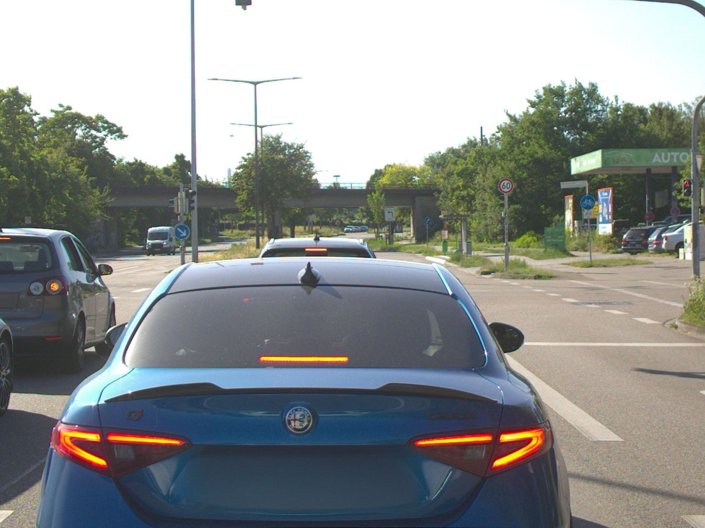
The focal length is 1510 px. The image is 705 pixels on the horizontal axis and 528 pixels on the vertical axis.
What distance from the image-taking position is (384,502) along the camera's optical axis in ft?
15.1

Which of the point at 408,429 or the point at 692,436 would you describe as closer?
the point at 408,429

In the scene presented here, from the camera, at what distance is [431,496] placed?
15.2 ft

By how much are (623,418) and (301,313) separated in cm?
853

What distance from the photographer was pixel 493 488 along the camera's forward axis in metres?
4.63

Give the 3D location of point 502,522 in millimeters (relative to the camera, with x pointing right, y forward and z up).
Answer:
(459, 4614, -788)

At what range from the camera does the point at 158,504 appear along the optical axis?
459 centimetres

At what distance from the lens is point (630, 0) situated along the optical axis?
80.6ft

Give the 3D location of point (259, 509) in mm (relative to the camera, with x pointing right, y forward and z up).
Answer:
(-283, 4599, -744)

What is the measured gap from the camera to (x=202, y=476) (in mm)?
4588

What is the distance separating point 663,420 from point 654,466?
2.62 metres

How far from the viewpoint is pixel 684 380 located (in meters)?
16.2

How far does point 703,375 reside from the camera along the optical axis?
16.8m

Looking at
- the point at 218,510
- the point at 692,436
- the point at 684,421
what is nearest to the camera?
the point at 218,510

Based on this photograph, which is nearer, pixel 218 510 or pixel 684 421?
pixel 218 510

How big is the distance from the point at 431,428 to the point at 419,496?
0.22 metres

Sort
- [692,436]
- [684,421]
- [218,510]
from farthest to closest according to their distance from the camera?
[684,421]
[692,436]
[218,510]

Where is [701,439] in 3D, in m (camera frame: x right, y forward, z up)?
(2.67, 11.52, -1.33)

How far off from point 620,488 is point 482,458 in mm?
4734

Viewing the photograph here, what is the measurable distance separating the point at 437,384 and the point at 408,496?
438 millimetres

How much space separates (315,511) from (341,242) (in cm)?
1132

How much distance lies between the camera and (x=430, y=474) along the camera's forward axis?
4.65 metres

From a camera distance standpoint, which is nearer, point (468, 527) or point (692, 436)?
point (468, 527)
